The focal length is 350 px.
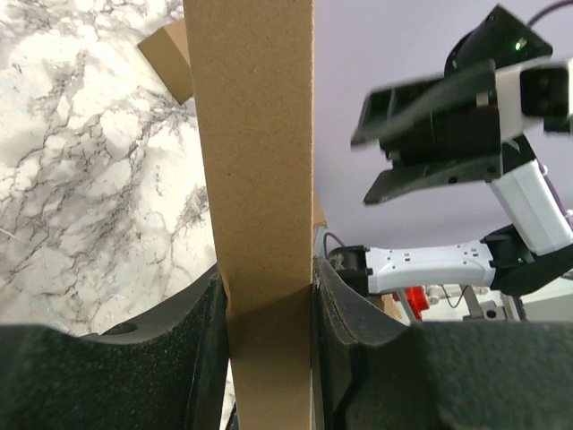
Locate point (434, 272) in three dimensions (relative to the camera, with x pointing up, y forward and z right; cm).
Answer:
(-8.4, 55.1, 22.8)

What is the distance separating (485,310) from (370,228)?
38.4 cm

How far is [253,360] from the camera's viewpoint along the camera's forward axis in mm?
128

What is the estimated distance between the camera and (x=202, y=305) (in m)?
0.093

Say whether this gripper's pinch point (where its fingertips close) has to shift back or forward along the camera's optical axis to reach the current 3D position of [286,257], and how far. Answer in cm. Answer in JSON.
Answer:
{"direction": "back", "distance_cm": 3.9}

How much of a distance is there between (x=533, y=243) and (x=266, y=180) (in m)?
0.520

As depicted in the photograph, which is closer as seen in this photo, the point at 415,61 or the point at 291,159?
the point at 291,159

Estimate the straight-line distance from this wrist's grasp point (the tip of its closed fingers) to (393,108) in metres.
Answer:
0.195

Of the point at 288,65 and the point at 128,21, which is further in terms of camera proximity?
the point at 128,21

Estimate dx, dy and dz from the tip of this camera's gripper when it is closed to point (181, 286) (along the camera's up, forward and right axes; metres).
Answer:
(-0.059, 0.260, -0.120)

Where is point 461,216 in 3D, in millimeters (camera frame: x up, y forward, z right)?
(8, 831, 408)

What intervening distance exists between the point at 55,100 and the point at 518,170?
514 mm

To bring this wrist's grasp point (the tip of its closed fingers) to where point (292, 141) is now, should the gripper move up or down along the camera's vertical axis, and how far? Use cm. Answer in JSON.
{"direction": "up", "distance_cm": 3.9}

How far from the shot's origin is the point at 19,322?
0.835 feet

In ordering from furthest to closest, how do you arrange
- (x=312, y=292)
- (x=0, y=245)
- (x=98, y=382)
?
(x=0, y=245) > (x=312, y=292) > (x=98, y=382)

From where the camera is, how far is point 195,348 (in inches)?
3.18

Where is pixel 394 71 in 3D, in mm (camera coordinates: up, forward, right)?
(302, 710, 213)

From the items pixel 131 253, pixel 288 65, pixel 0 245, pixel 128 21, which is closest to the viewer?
pixel 288 65

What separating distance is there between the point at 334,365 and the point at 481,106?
0.286 meters

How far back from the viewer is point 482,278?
539mm

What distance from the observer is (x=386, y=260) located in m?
0.573

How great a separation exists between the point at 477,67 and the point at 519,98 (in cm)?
5.4

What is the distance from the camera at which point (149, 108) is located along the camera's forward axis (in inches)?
18.29

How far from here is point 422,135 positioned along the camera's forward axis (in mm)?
311

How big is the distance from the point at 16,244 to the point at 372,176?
2.307ft

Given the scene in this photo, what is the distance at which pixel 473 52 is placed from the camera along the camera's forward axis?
13.04 inches

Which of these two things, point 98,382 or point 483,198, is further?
point 483,198
